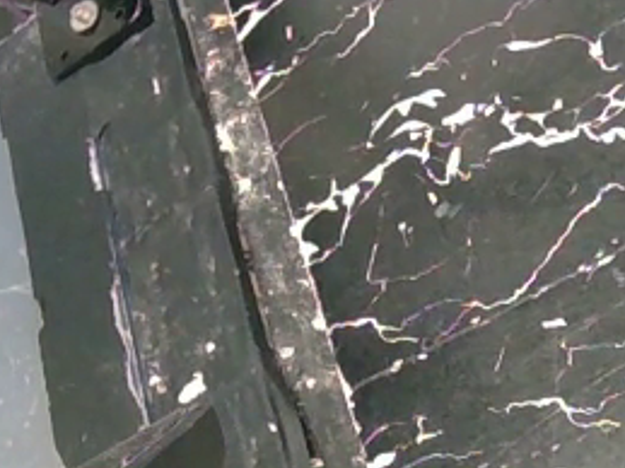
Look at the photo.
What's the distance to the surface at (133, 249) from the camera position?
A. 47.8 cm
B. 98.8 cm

A

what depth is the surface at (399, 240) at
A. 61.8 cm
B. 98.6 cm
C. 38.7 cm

C

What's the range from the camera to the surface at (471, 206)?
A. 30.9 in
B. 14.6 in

B

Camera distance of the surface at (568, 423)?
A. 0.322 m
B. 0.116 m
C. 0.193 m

A

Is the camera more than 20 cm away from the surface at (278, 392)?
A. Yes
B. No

A

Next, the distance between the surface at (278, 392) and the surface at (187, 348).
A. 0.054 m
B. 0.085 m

A

